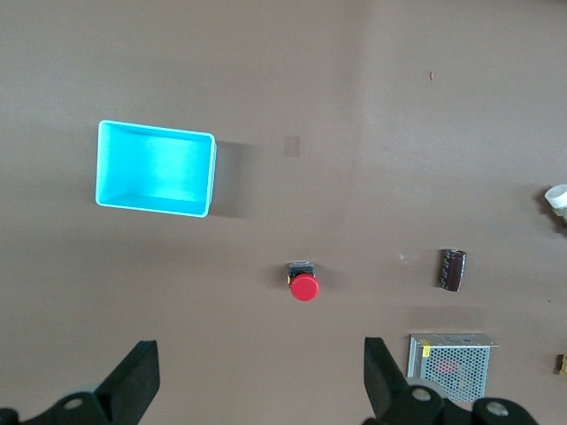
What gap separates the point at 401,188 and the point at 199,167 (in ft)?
1.018

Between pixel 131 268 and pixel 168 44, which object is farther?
pixel 131 268

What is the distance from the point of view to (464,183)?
1.777 feet

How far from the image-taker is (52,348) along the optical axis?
55.3 cm

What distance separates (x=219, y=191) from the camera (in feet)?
1.729

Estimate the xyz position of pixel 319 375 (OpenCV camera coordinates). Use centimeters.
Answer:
(6.1, 27.3, 58.1)

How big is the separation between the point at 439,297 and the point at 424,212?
0.146 meters

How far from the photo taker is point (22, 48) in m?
0.485

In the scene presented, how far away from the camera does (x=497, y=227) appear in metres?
0.555

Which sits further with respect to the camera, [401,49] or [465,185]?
[465,185]

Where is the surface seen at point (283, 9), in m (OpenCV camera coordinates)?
(0.001, -0.287, 0.492)

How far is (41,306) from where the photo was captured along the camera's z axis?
542 millimetres

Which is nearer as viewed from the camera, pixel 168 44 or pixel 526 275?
pixel 168 44

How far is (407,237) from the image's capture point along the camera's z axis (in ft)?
1.807

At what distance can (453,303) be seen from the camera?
0.572 m

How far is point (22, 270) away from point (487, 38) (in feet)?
2.568

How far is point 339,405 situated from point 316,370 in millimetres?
80

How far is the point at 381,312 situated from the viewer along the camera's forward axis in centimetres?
56.9

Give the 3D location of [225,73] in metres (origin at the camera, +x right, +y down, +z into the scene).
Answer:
(-0.083, -0.200, 0.502)

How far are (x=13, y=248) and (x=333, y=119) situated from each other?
52.1 centimetres

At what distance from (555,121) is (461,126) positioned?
15.0cm
